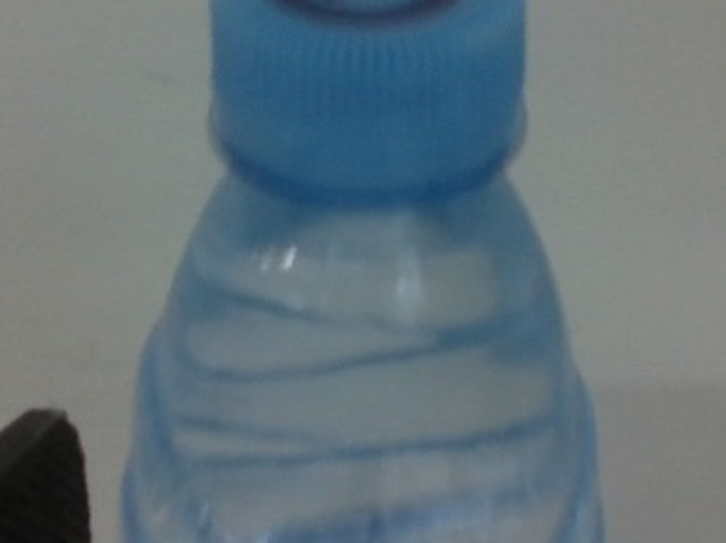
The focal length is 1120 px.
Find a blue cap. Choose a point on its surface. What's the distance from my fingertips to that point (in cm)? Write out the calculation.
Where the fingertips would meet: at (425, 483), depth ≈ 11.9 cm
Blue cap: at (328, 135), depth ≈ 40.1 cm
Ahead = object depth - fingertip depth = 40.1 - 11.9 = 28.2 cm
Right of the fingertips ≈ -1.9 cm
Down from the fingertips ≈ -4.9 cm
Total distance = sqrt(ahead^2 + right^2 + down^2) = sqrt(28.2^2 + (-1.9)^2 + (-4.9)^2) = 28.7 cm
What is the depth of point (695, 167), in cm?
38.8
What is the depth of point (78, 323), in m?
0.31
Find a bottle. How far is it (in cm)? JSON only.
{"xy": [459, 534], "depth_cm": 25.3}
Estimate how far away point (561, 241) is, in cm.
35.1
